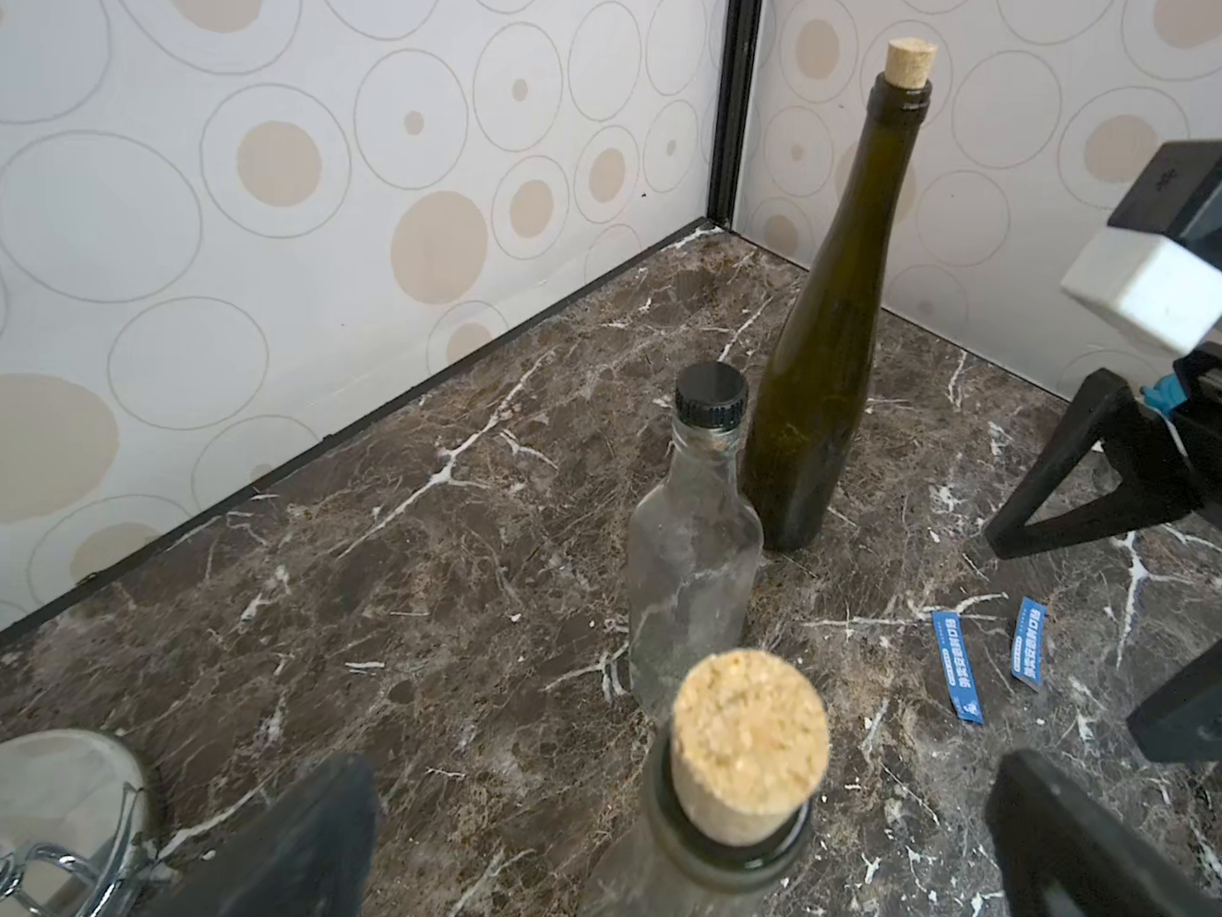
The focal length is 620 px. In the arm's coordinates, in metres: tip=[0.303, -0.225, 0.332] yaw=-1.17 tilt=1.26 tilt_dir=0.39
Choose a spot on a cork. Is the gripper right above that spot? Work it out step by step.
Cork: pixel (747, 717)
Spot straight below the gripper: (682, 782)
Error right in the picture ~ 0.009 m
Error up in the picture ~ 0.005 m
Picture right, in the arm's axes = (cos(yaw), sin(yaw)) = (cos(-1.17), sin(-1.17)) = (0.390, -0.921)
Picture up, in the arm's axes = (-sin(yaw), cos(yaw)) = (0.921, 0.390)
Move = error right * picture right + error up * picture up = 0.009 * (0.390, -0.921) + 0.005 * (0.921, 0.390) = (0.008, -0.006) m
Target = tip + move = (0.303, -0.225) + (0.008, -0.006) = (0.311, -0.231) m
Length of the move = sqrt(0.008**2 + (-0.006)**2) = 0.010 m
Lined up (within 0.02 m)? 0.010 < 0.02, so yes
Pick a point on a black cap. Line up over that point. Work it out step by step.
Black cap: pixel (710, 386)
Spot straight below the gripper: (682, 782)
Error right in the picture ~ 0.014 m
Error up in the picture ~ 0.149 m
Picture right, in the arm's axes = (cos(yaw), sin(yaw)) = (cos(-1.17), sin(-1.17)) = (0.390, -0.921)
Picture up, in the arm's axes = (-sin(yaw), cos(yaw)) = (0.921, 0.390)
Move = error right * picture right + error up * picture up = 0.014 * (0.390, -0.921) + 0.149 * (0.921, 0.390) = (0.143, 0.045) m
Target = tip + move = (0.303, -0.225) + (0.143, 0.045) = (0.446, -0.180) m
Length of the move = sqrt(0.143**2 + 0.045**2) = 0.150 m
Lined up before moving (within 0.02 m)? 0.150 >= 0.02, so no
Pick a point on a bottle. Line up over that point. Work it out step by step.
Bottle: pixel (691, 529)
Spot straight below the gripper: (682, 782)
Error right in the picture ~ 0.011 m
Error up in the picture ~ 0.136 m
Picture right, in the arm's axes = (cos(yaw), sin(yaw)) = (cos(-1.17), sin(-1.17)) = (0.390, -0.921)
Picture up, in the arm's axes = (-sin(yaw), cos(yaw)) = (0.921, 0.390)
Move = error right * picture right + error up * picture up = 0.011 * (0.390, -0.921) + 0.136 * (0.921, 0.390) = (0.130, 0.043) m
Target = tip + move = (0.303, -0.225) + (0.130, 0.043) = (0.433, -0.182) m
Length of the move = sqrt(0.130**2 + 0.043**2) = 0.137 m
Lined up before moving (within 0.02 m)? 0.137 >= 0.02, so no
